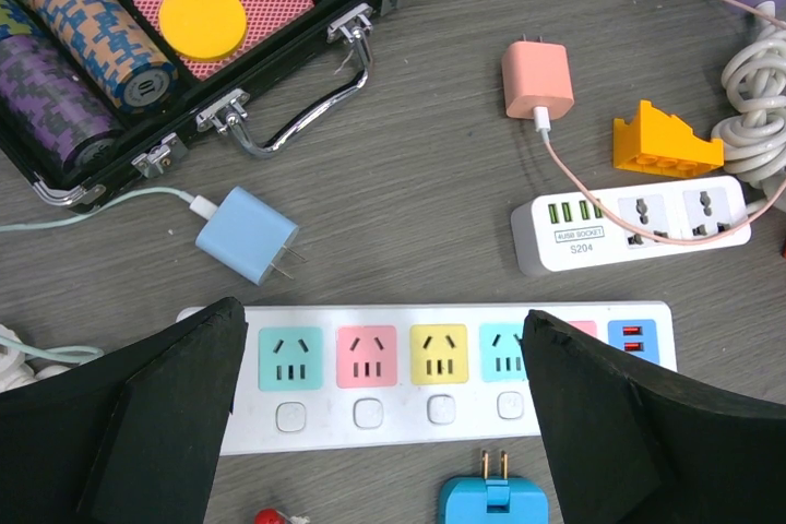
Splitting the image down the middle and listing items per half, on which half's list, left or right, does the yellow block at (x=661, y=142) appear?
[A] right
[B] left
Answer: A
Relative to the light blue charger at (x=246, y=235), is the camera's pointing error a leftward one?
[A] no
[B] yes
Answer: A
Which should a helper touch first if told to work through the objects from right to left in this photo, the light blue charger at (x=246, y=235) or the pink charger at (x=535, y=79)?
[A] the pink charger
[B] the light blue charger
Answer: A
Would shoving the yellow block at (x=661, y=142) rightward bring it closer to the middle of the picture?
[A] yes
[B] no
Answer: B
If I push the small white strip at (x=635, y=224) from its left side, will it move away from the centre or toward the centre of the photo?
[A] away from the centre
[B] toward the centre
Answer: A
